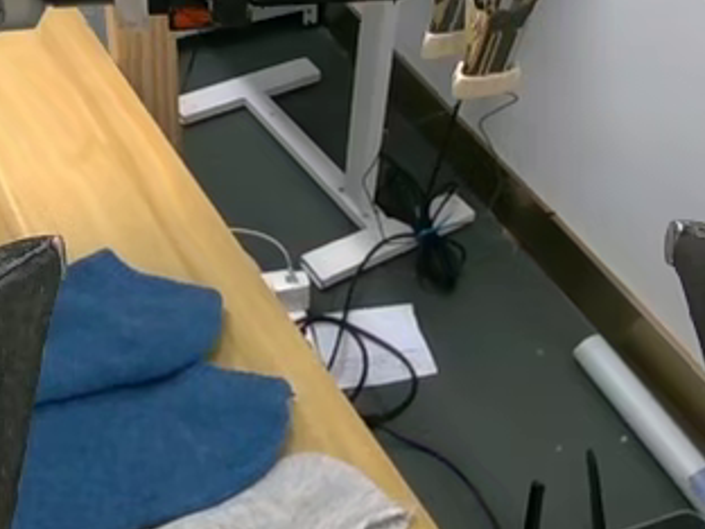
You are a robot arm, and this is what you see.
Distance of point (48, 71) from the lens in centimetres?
The depth is 60.2 centimetres.
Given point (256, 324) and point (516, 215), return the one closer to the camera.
Point (256, 324) is nearer the lens.
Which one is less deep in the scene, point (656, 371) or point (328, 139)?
Point (656, 371).
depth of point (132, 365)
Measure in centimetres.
41.5 centimetres, roughly.
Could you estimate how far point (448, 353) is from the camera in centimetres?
Roughly 121.4 centimetres.
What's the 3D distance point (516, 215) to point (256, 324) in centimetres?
I get 94.8 centimetres.
